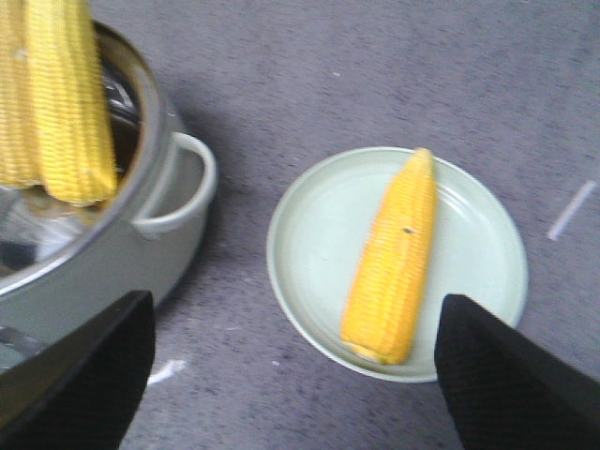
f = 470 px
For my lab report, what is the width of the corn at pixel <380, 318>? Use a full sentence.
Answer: The width across the corn at pixel <380, 318> works out to 0.05 m.
